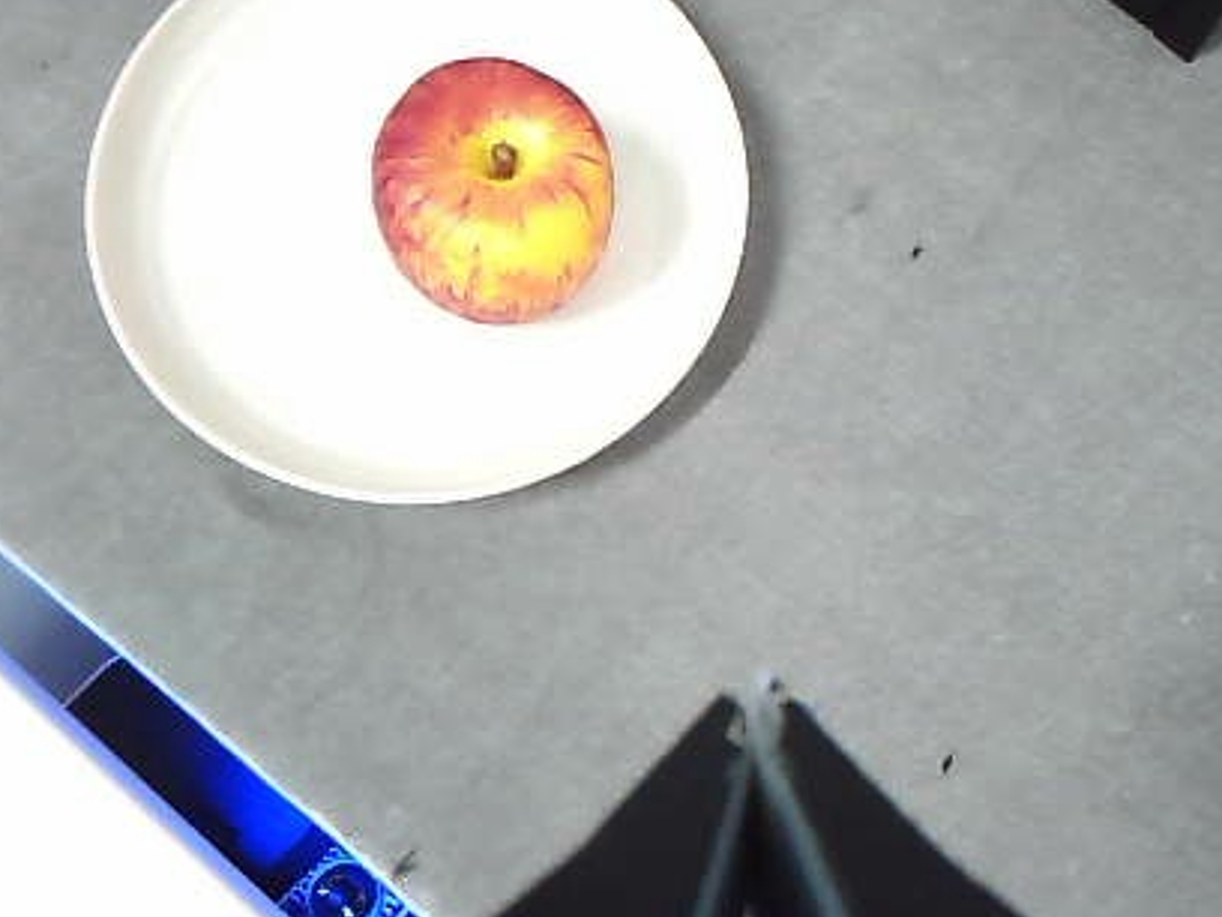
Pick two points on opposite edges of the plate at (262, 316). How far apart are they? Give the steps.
True size ≈ 20.1 cm
Opposite edges: (88, 200), (747, 200)
Size in the image = 747 − 88 = 659 px
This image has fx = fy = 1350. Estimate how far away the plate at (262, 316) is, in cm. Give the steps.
Distance = focal length × true size ÷ size in the image = 1350 × 20.1 ÷ 659 = 41.2 cm
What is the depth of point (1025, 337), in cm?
44.0
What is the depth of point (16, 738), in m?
0.394
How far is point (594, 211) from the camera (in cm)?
38.7
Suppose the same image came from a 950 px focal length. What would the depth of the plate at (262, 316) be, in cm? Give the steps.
Distance = focal length × true size ÷ size in the image = 950 × 20.1 ÷ 659 = 29.0 cm
